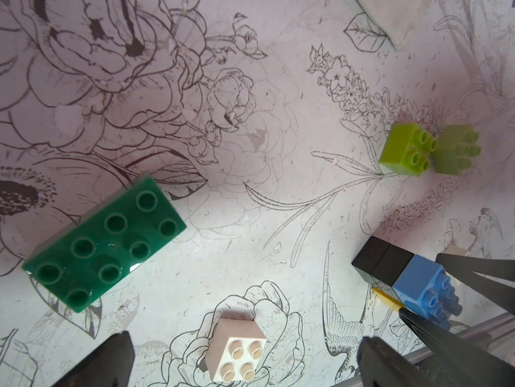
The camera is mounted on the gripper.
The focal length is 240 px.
[request] is the blue body brick left of the jaws
[reply] no
[request] Report the distance the blue body brick lies ahead of the fingertips along the gripper's heading. (Unit: meters)
[reply] 0.072 metres
